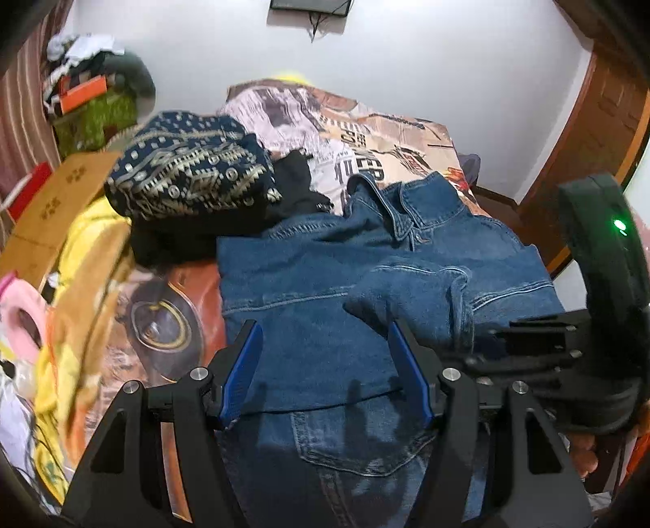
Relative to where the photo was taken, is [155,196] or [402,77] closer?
[155,196]

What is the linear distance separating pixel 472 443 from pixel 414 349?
4.8cm

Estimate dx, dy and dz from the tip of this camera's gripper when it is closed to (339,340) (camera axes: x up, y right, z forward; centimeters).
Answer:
(-3.4, 1.2, 7.9)

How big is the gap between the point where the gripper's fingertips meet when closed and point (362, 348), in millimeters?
92

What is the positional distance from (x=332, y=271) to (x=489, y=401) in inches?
8.71

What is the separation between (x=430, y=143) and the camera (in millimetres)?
692

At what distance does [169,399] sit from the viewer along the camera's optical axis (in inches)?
2.43

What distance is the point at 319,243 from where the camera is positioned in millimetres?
289

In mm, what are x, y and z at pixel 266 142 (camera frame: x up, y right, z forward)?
(255, -128, 479)

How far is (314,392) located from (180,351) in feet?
0.564

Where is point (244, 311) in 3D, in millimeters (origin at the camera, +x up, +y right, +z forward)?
(-50, -82, 238)

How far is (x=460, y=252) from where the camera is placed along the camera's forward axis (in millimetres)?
318

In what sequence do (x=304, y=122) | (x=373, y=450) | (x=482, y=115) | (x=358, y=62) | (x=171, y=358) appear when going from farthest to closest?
(x=482, y=115)
(x=358, y=62)
(x=304, y=122)
(x=171, y=358)
(x=373, y=450)

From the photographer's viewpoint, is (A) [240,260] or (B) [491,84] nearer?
(A) [240,260]

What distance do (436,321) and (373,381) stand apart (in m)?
0.073

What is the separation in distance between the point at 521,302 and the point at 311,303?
0.805 ft

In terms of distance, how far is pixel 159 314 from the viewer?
0.260 metres

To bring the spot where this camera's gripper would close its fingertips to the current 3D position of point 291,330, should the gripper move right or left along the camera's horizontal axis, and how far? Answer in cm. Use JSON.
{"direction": "left", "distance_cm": 3.1}

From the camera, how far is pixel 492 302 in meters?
0.228

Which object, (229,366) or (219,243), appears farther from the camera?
(219,243)

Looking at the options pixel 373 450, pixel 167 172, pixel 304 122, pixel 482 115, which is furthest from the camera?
pixel 482 115

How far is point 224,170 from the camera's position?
22.8cm

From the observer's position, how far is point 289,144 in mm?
493

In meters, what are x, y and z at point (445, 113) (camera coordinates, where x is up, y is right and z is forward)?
(0.979, 0.788, 1.304)

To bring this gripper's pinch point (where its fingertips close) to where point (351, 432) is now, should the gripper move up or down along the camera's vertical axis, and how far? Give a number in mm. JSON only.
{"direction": "down", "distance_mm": 94}

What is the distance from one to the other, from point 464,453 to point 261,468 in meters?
0.151

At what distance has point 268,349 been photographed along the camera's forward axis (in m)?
0.207
